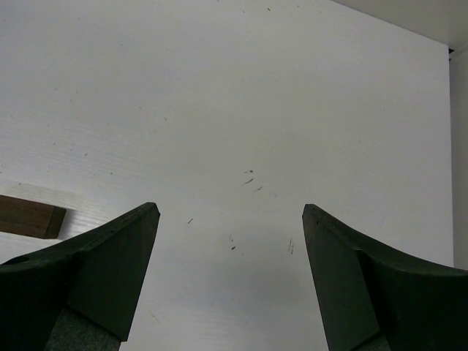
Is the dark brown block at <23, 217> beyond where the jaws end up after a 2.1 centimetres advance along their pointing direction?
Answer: yes
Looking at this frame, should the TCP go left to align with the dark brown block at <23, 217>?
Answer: yes
